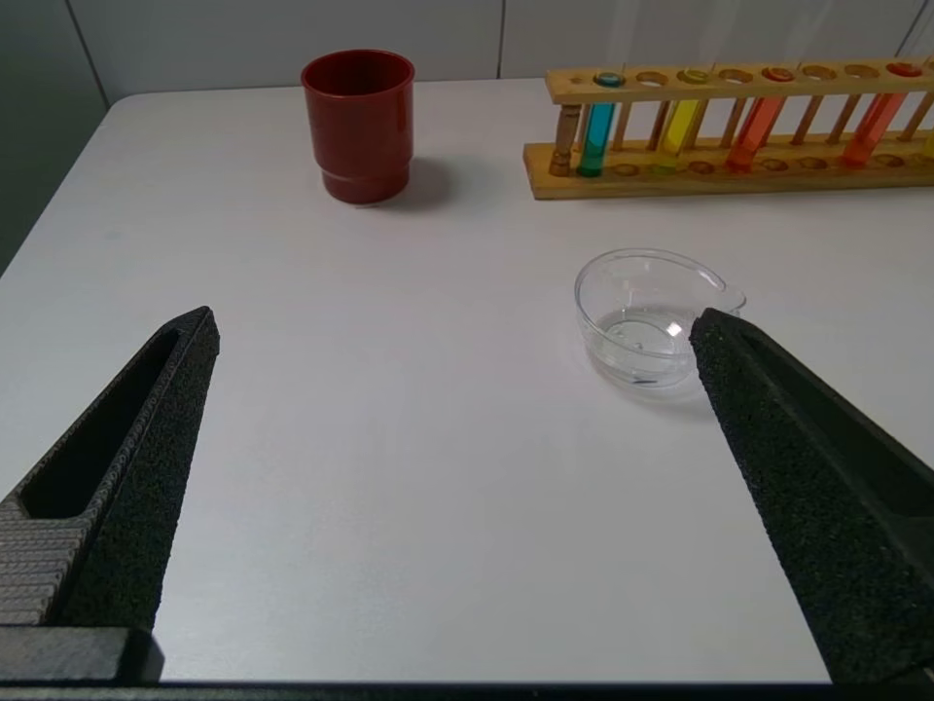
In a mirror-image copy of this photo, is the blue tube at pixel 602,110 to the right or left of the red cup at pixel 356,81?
left
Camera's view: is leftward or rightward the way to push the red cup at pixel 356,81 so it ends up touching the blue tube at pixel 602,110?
rightward
